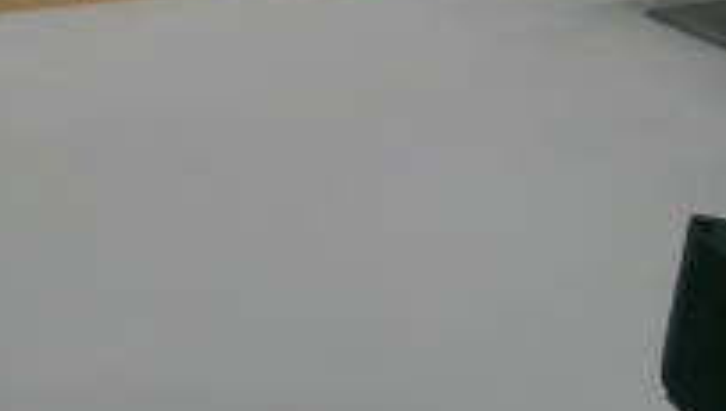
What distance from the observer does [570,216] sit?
298 mm

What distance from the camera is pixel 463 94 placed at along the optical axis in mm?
378

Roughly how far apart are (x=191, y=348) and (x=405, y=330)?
0.063 meters

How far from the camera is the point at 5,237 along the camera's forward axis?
24.1cm

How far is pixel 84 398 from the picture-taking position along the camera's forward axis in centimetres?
19.2

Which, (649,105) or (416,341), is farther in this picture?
(649,105)

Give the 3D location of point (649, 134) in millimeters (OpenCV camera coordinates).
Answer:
(121, -31, 363)

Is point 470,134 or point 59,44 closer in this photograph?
point 470,134

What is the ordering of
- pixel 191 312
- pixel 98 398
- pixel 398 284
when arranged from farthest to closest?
pixel 398 284 > pixel 191 312 > pixel 98 398

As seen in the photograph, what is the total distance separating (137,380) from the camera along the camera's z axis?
0.656 feet

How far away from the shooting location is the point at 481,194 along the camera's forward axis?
303mm

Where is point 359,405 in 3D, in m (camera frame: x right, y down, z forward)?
(-0.002, 0.052, 0.205)

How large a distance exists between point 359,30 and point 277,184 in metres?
0.169

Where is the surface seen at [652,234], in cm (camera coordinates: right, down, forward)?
(10.0, 1.0, 29.4)

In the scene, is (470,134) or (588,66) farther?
(588,66)

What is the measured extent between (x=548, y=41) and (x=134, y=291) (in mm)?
299

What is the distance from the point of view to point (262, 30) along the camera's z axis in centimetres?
41.9

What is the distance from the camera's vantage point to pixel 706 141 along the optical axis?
14.36 inches

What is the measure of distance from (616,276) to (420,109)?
0.125 metres

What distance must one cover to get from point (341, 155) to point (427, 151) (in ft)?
0.120

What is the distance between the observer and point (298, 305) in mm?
235

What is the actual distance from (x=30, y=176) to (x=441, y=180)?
0.511ft

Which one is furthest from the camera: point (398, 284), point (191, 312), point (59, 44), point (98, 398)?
point (59, 44)
